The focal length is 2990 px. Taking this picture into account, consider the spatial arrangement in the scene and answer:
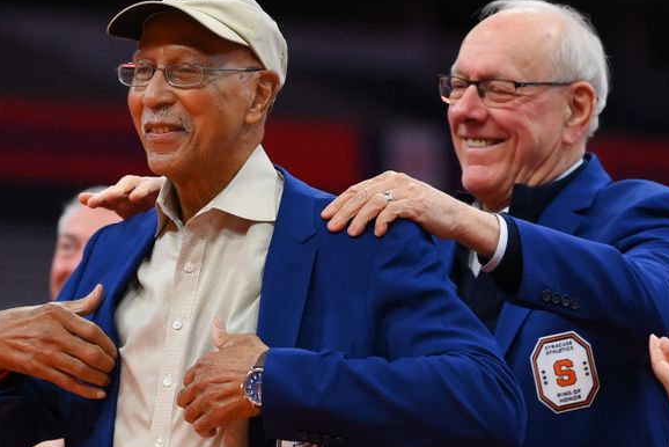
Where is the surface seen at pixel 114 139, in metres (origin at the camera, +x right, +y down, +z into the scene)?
(-1.56, -0.60, 21.21)

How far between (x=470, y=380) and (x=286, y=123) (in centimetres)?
1690

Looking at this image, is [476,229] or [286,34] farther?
[286,34]

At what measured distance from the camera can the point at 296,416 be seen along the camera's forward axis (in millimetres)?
4568

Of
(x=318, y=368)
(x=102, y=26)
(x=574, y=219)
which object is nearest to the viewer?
(x=318, y=368)

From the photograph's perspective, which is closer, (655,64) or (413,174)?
(413,174)

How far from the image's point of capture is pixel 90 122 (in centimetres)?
2119

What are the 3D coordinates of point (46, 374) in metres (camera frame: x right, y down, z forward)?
(-0.48, 0.25, 4.95)

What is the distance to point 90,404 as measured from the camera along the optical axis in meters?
5.15

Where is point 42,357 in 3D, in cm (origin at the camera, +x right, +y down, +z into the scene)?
(-48, 22, 494)

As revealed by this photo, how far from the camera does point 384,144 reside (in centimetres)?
2258

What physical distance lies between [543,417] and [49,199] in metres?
16.0

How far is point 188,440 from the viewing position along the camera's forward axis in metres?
4.85

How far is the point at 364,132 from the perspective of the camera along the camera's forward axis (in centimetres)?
2246

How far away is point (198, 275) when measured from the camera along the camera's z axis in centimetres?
509

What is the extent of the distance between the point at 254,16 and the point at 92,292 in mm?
577

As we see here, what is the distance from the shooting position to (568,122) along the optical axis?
6612 millimetres

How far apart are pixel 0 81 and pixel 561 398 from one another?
62.4ft

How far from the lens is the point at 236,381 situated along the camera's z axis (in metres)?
4.61

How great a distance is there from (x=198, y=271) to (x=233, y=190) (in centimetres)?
16

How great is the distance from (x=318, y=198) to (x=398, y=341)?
0.50 metres

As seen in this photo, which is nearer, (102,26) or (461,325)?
(461,325)

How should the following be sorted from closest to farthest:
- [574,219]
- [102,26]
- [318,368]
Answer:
[318,368] < [574,219] < [102,26]
